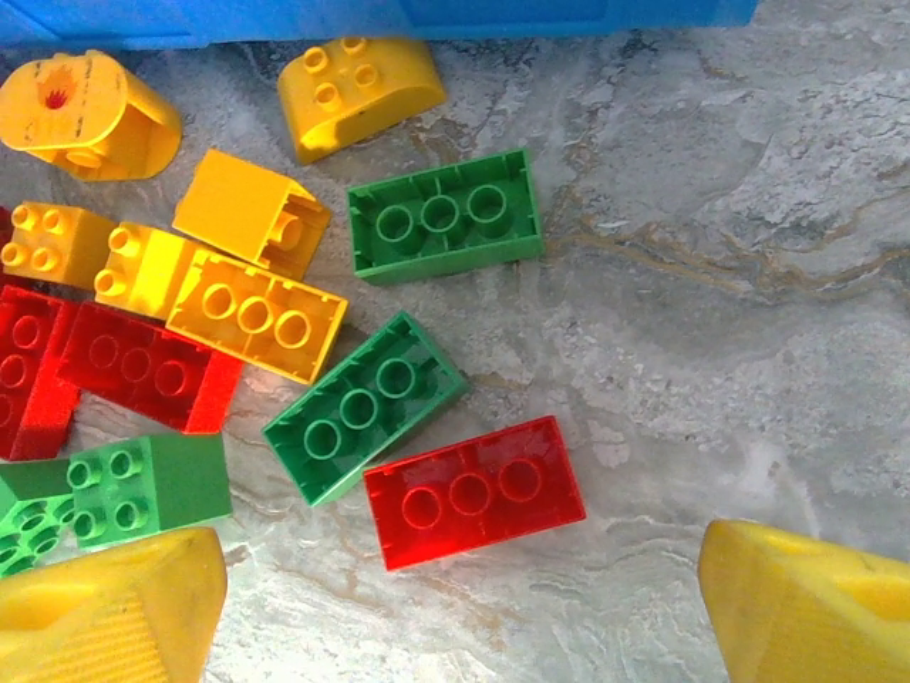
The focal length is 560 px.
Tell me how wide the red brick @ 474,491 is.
The red brick @ 474,491: about 3.2cm.
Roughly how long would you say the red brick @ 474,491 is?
Roughly 6.3cm at its longest.
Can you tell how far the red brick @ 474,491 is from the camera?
Somewhere near 17.3cm.
